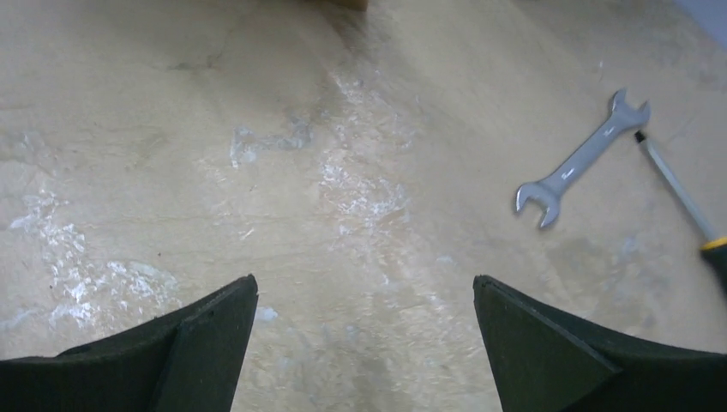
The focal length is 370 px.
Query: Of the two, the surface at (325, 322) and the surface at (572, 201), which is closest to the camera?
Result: The surface at (325, 322) sits closer.
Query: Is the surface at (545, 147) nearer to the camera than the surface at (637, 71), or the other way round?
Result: It looks like the surface at (545, 147) is nearer.
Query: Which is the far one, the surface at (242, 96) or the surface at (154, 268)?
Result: The farther one is the surface at (242, 96).
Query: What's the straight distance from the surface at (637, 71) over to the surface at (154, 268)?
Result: Straight line: 16.7 in.
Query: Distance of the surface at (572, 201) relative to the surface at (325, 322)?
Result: 7.8 in or so.
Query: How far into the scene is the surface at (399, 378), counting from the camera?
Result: 8.4 in, roughly.
